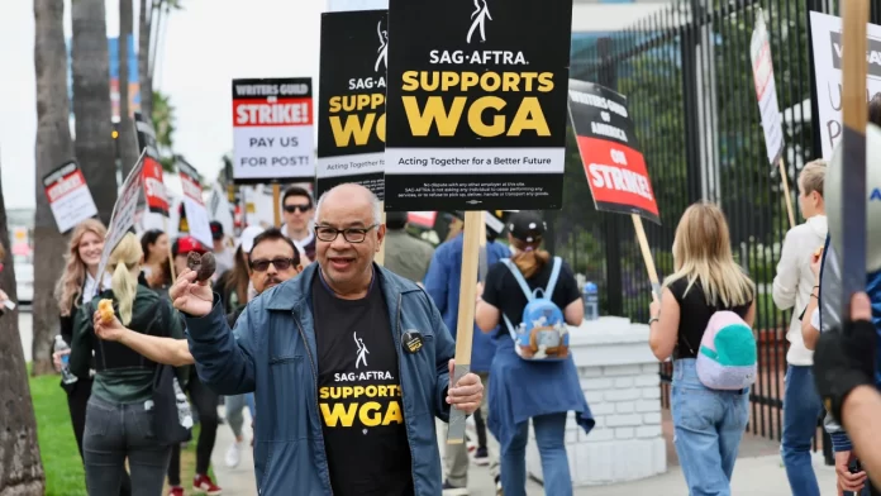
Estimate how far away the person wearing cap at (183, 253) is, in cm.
1107.0
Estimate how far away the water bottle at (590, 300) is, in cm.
1069.5
